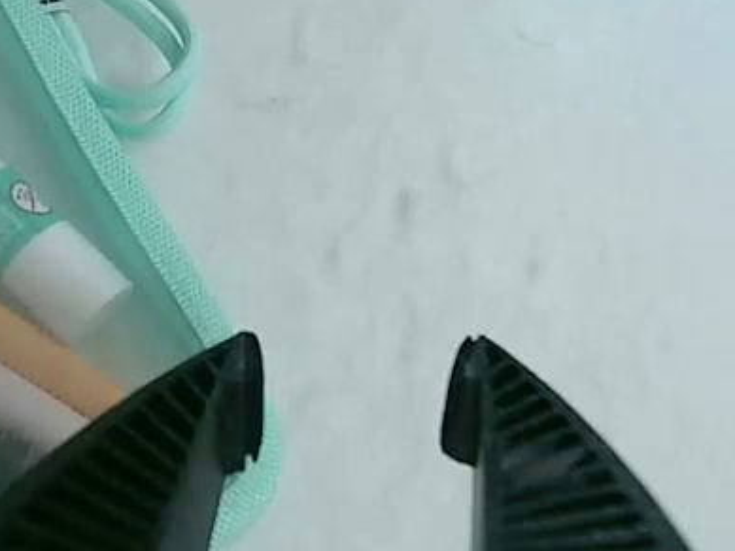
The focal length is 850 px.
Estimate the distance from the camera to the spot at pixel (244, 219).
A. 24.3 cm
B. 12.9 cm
A
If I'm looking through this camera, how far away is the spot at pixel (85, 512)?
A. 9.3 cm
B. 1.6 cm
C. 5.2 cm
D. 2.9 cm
A
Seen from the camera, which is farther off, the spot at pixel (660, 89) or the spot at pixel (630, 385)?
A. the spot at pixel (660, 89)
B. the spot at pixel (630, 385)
A
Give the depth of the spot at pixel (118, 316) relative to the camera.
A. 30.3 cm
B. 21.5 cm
B
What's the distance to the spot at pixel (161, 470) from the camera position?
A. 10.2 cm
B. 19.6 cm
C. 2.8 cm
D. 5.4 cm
A
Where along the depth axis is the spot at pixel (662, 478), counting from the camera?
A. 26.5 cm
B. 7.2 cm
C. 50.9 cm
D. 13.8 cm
A
